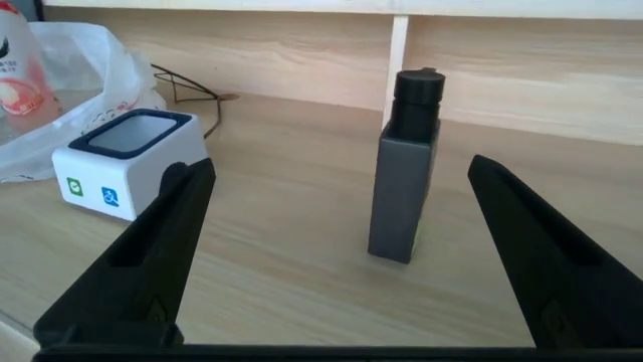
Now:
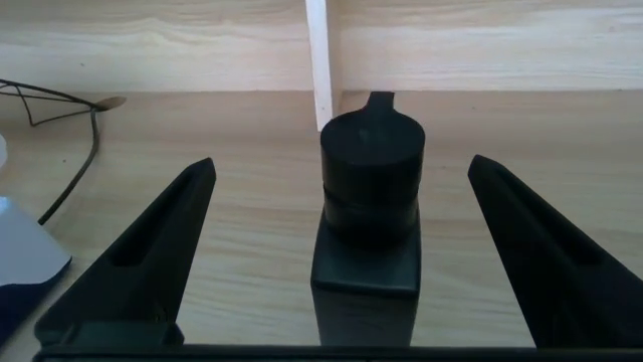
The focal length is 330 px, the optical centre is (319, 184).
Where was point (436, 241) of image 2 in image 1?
[456, 204]
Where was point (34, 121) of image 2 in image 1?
[177, 99]
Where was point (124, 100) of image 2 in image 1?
[238, 96]
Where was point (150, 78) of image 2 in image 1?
[261, 85]
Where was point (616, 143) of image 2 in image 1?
[620, 176]
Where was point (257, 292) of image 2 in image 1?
[327, 207]
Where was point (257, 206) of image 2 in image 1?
[332, 167]
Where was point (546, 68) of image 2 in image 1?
[574, 119]
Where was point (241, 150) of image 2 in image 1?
[324, 137]
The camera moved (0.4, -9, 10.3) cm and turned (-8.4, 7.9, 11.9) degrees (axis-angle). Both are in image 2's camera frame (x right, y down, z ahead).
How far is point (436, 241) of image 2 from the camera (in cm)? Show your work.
Match in image 1: (456, 204)
Lens distortion: small
With the camera's turn undone = (456, 204) rotated by (8.4, -7.9, -11.9) degrees = (402, 133)
Shift in y = 133 - 241 = -108 px
Pixels from centre = 133 - 184 = -51 px
Depth = (focal length * move down - pixels from centre * move ahead) / shift = (330 * (-9) - (-51) * 10.3) / (-108) = (-2970 - (-525.3)) / (-108) = -2444.7 / (-108) = 22.6 cm
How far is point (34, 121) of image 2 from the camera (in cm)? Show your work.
Match in image 1: (177, 99)
Lens distortion: small
With the camera's turn undone = (177, 99) rotated by (8.4, -7.9, -11.9) degrees = (89, 77)
Shift in x = 89 - 34 = 55 px
Pixels from centre = 89 - 319 = -230 px
Depth = (focal length * move right - pixels from centre * move ahead) / shift = (330 * 0.4 - (-230) * 10.3) / 55 = (132 - (-2369)) / 55 = 2501 / 55 = 45.5 cm
